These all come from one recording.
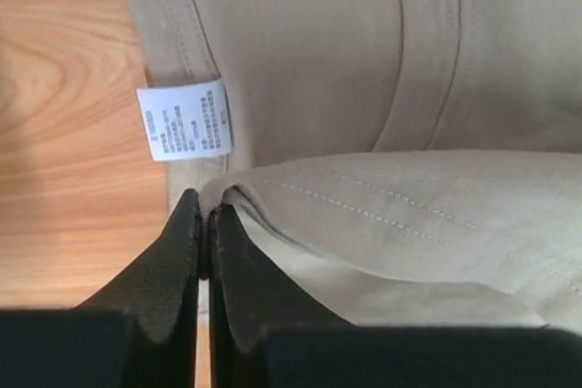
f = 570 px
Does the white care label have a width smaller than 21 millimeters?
nope

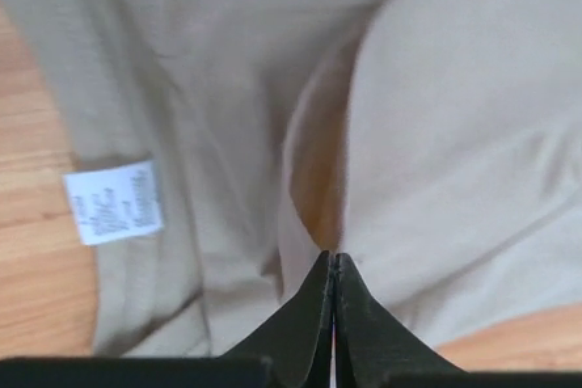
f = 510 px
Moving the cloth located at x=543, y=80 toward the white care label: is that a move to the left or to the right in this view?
left

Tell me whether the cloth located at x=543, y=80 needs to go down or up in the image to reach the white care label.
down

